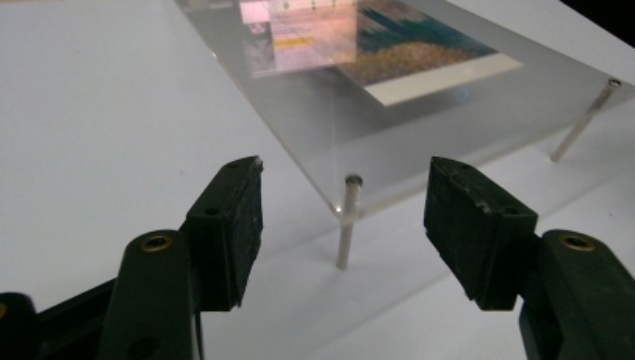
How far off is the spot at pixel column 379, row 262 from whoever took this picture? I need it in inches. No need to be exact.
8 in
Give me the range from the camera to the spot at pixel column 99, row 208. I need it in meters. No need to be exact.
0.20 m
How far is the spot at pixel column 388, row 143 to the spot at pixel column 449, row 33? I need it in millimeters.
112 mm
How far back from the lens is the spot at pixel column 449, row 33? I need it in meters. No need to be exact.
0.28 m
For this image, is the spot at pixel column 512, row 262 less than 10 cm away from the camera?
yep
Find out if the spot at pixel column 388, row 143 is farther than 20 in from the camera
nope
